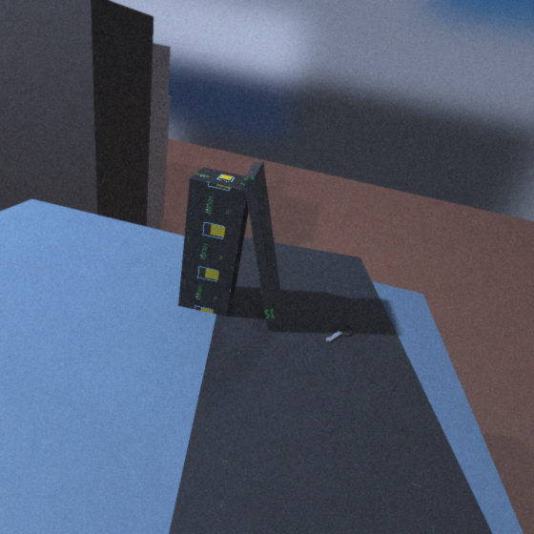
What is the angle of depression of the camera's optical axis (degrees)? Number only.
28
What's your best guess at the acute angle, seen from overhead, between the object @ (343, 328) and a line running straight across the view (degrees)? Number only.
46
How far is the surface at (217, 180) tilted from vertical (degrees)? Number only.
88
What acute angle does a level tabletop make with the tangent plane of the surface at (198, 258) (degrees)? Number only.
90
